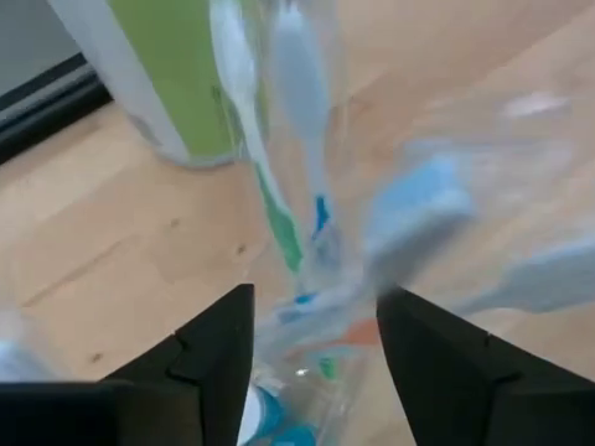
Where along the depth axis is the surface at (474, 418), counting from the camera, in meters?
~0.065m
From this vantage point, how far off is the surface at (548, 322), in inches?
~9.2in
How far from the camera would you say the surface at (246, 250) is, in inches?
~10.2in
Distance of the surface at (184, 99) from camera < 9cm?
No
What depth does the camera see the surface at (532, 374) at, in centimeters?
~6.2cm
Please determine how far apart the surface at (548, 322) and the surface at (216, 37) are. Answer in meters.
~0.231m
